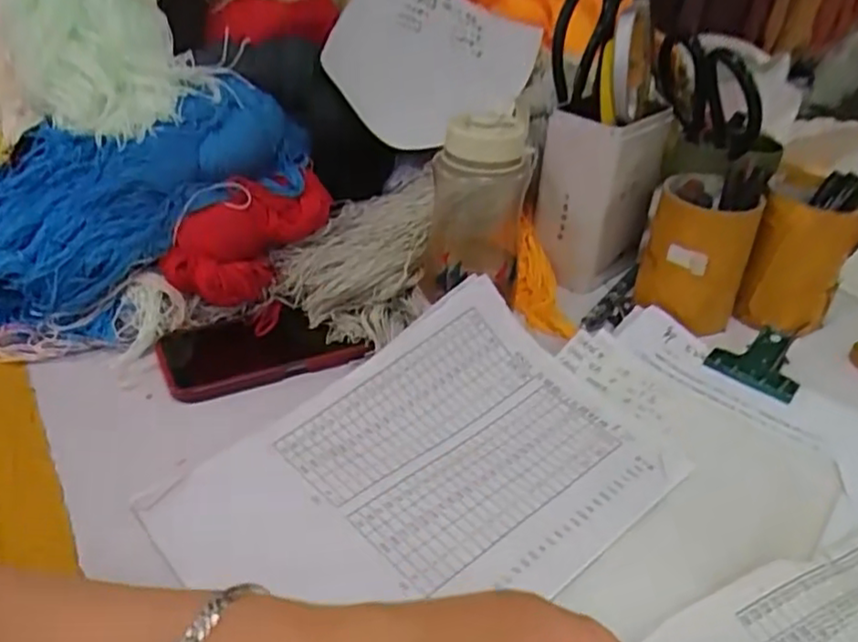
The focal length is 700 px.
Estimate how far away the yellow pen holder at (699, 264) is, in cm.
60.8
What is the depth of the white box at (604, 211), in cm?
66.1
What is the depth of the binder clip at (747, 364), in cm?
56.7
